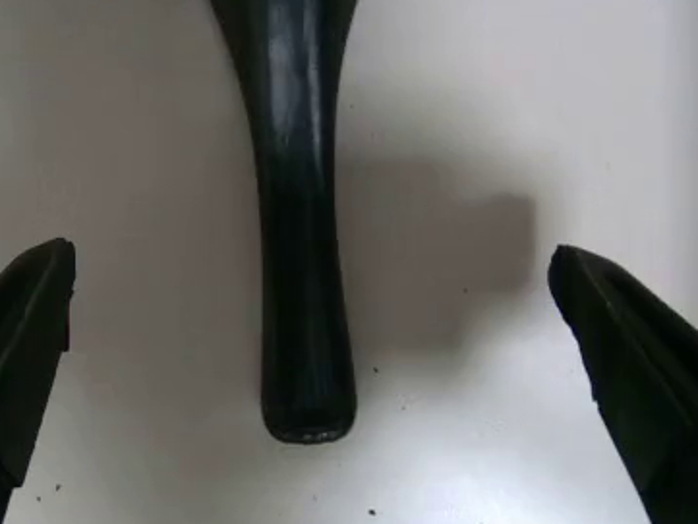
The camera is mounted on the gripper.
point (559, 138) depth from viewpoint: 15.8 centimeters
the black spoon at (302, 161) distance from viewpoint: 14.2 centimeters
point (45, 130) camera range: 14.5 centimeters
